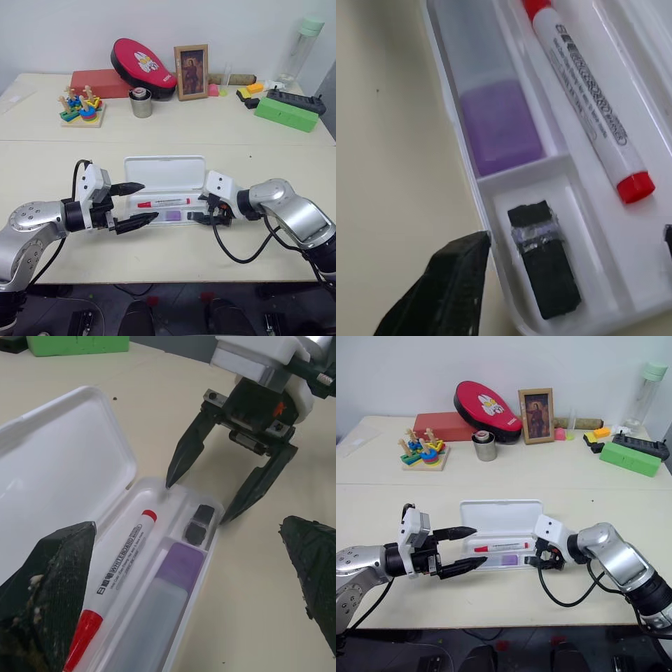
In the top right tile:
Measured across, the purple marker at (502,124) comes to 3 cm.
